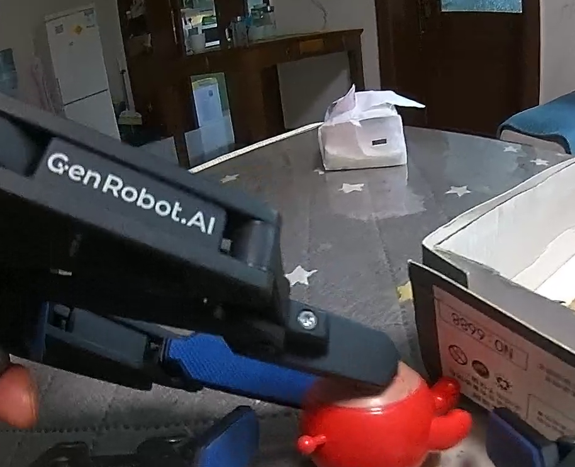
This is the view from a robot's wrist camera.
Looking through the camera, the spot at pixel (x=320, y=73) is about 2.6 metres away.
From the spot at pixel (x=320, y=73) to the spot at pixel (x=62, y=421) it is 2.6 metres.
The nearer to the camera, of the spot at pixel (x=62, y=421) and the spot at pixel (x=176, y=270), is the spot at pixel (x=176, y=270).
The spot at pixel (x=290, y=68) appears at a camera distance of 2.7 metres.
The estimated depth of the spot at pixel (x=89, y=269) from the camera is 0.1 metres.
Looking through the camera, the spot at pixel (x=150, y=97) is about 4.3 metres away.
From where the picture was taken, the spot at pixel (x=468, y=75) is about 2.2 metres away.
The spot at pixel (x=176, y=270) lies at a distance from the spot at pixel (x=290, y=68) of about 2.8 metres.
